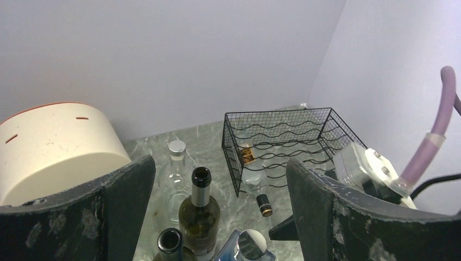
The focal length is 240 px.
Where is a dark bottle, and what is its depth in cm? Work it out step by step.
Pixel: (199, 209)
Endpoints: (179, 213), (219, 213)
Apparent size = 219 - 179 = 40 px
Actual size ≈ 7.0 cm
Depth = focal length * actual size / apparent size = 240 * 7.0 / 40 = 42.0 cm
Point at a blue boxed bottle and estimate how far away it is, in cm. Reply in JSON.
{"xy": [245, 247], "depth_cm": 25.7}
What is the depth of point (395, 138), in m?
0.75
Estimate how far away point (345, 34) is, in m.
0.83
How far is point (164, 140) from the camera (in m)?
0.79
